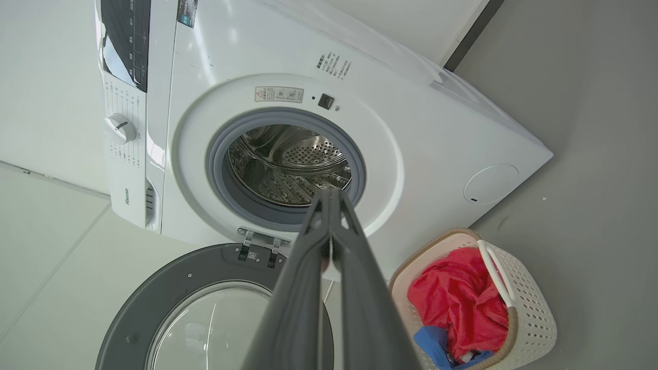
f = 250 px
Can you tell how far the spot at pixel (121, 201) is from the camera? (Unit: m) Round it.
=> 0.60 m
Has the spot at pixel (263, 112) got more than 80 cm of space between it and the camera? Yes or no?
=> no
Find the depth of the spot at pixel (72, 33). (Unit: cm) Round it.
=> 82 cm
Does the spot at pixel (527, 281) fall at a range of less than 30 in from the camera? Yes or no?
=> yes
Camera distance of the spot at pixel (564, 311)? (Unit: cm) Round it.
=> 41 cm
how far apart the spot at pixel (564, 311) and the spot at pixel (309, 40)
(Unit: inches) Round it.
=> 24 in
